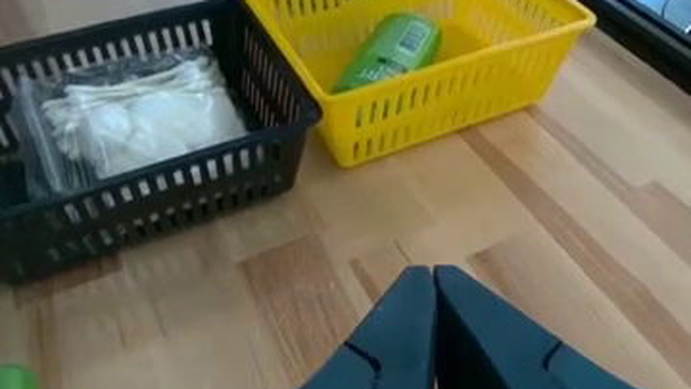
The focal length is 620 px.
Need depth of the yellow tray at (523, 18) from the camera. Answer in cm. 34.6 cm
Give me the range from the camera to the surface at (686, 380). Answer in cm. 23.3 cm
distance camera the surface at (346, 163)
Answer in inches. 12.1 in
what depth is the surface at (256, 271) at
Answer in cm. 27.3 cm
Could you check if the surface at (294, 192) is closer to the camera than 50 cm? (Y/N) Y
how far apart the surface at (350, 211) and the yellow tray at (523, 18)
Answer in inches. 6.1 in
